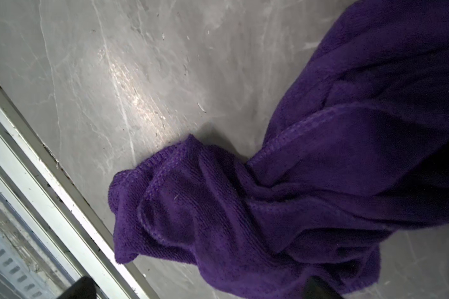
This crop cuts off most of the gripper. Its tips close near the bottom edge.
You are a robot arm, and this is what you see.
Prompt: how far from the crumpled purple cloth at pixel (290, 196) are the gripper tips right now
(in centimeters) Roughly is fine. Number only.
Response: 7

